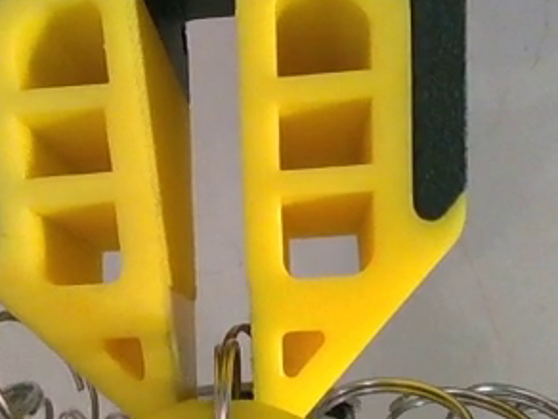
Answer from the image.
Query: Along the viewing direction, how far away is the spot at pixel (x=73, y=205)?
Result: About 9.0 centimeters
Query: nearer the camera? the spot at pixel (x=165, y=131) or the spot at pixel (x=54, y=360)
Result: The spot at pixel (x=165, y=131)
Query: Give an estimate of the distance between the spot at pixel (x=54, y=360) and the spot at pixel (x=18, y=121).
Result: About 22.1 centimeters
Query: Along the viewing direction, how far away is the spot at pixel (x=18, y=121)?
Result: About 8.9 centimeters
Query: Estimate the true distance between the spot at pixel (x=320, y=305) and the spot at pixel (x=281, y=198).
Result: About 1.4 centimeters
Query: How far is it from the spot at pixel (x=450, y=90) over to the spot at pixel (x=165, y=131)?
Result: About 3.9 centimeters
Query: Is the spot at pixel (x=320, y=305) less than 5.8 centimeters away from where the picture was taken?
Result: No
